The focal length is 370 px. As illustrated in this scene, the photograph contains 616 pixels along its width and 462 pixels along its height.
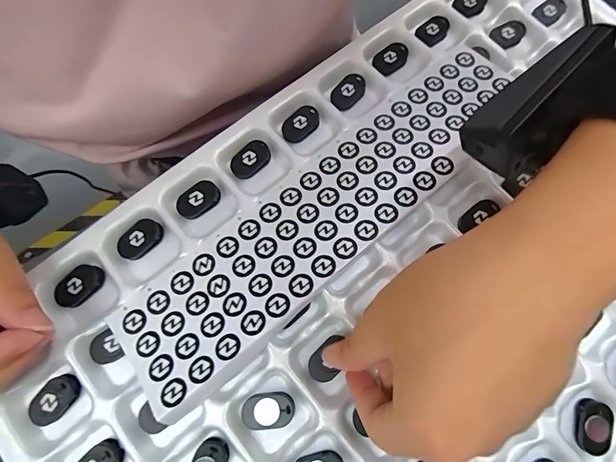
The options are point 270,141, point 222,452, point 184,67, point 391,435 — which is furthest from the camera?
point 270,141

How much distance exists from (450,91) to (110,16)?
0.710 feet

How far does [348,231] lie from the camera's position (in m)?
0.217

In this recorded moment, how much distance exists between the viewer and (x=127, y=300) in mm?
215

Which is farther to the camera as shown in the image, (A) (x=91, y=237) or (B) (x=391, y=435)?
(A) (x=91, y=237)

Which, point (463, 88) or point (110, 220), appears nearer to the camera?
point (110, 220)

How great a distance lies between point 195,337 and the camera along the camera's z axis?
0.653 ft

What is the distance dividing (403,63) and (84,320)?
283mm

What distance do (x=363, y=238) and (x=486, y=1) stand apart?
23.4 centimetres

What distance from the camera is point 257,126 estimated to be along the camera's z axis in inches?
9.84

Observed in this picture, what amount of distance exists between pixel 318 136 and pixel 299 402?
6.94 inches

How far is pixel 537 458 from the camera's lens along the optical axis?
0.208m

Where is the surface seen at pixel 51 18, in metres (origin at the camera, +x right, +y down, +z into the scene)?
(-0.140, -0.117, 0.203)

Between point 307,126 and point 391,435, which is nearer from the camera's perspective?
point 391,435

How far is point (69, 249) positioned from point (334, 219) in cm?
16.1

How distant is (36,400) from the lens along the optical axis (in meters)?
0.204

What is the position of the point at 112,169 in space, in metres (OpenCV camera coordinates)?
(-0.226, -0.071, 0.428)

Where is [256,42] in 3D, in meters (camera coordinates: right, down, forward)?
(-0.031, -0.115, 0.225)

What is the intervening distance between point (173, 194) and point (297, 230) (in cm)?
8.6

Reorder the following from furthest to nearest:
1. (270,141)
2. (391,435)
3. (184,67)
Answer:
(270,141)
(184,67)
(391,435)

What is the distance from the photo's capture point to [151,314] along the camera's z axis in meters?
0.209

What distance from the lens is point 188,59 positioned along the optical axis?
0.721ft

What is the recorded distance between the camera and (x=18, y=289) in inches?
7.35
